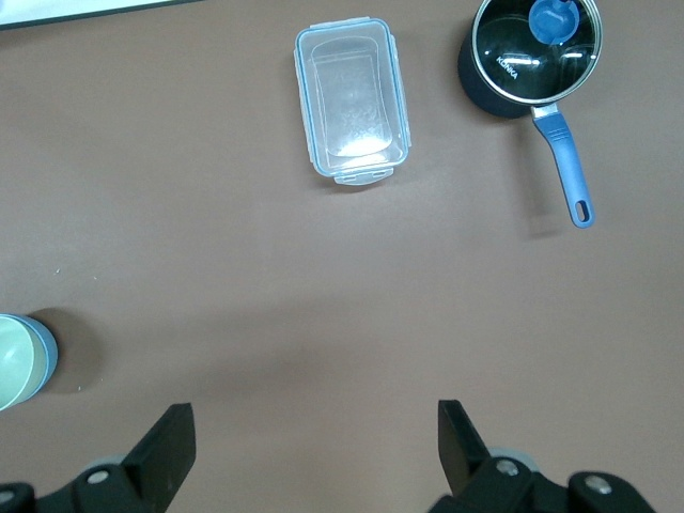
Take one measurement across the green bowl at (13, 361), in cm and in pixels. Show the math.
Physical size: about 11.6 cm
Opposite edges: (29, 317), (29, 398)
Apparent size = 398 - 317 = 81 px
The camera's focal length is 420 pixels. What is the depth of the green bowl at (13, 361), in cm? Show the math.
Depth = focal length * physical size / apparent size = 420 * 11.6 / 81 = 60.1 cm
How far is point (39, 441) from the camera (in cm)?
64.9
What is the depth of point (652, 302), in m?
0.642
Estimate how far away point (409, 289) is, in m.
0.640
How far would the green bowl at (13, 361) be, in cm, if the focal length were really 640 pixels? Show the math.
Depth = focal length * physical size / apparent size = 640 * 11.6 / 81 = 91.7 cm
